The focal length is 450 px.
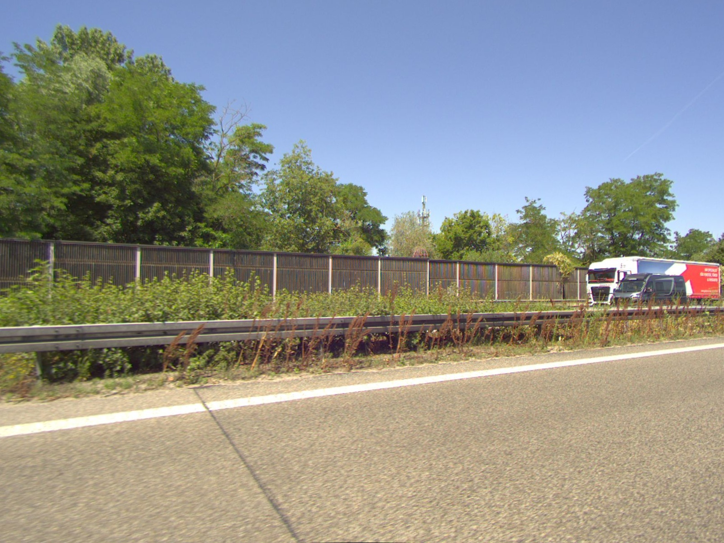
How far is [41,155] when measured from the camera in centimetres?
2385

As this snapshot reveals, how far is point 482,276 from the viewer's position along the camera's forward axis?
38631mm

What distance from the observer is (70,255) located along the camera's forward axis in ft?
77.3

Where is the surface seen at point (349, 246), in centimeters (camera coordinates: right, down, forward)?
(-95, -177, 3290)

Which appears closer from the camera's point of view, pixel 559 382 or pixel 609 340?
pixel 559 382

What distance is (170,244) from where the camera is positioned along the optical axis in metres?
26.0

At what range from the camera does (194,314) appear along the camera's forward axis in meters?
6.74

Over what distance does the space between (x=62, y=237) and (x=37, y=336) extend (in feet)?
76.2

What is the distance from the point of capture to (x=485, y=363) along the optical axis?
24.2ft

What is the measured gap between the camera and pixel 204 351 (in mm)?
7649

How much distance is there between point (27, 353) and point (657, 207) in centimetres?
5889

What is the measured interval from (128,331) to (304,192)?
91.9ft

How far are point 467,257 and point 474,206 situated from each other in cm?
1038

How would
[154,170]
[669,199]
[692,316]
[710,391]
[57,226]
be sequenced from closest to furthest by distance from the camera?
[710,391]
[692,316]
[57,226]
[154,170]
[669,199]

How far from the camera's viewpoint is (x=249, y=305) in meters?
7.90

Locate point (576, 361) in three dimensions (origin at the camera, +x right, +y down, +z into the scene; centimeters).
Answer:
(368, 149, 761)

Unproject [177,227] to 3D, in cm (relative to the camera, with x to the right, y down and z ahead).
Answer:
(-1170, -265, 2827)

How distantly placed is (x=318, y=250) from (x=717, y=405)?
26.6 m

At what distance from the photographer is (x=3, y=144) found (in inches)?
925

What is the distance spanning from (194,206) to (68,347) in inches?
1106

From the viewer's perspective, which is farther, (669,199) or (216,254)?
(669,199)

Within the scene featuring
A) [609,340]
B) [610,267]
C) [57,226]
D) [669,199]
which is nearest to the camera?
[609,340]

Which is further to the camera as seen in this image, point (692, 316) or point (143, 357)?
point (692, 316)
